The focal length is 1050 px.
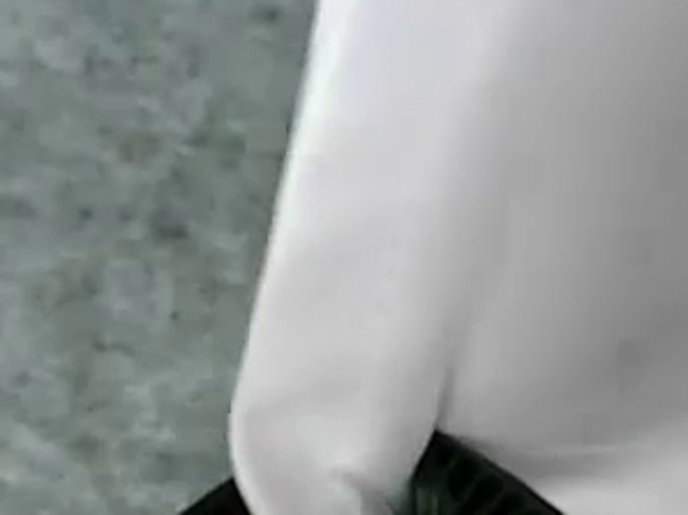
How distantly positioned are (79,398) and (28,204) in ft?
0.07

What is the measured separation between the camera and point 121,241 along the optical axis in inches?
3.36

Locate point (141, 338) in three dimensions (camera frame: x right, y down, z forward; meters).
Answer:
(-0.017, 0.007, 0.092)

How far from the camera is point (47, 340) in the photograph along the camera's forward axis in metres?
0.09

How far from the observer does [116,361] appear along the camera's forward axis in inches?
3.70

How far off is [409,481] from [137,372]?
0.04 meters

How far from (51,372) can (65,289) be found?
0.01m

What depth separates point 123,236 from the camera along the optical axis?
85mm

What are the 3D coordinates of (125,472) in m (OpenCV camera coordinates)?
(-0.021, 0.021, 0.104)

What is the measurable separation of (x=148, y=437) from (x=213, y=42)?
0.140 ft

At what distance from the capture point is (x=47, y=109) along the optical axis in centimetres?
7.8

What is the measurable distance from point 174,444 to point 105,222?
0.089ft

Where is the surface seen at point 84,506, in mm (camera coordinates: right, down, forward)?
(-26, 25, 108)

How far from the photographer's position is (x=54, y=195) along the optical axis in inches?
3.25

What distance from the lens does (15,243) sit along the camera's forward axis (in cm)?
8.5

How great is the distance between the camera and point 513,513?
10.6 centimetres

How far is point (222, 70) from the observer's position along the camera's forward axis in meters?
0.08
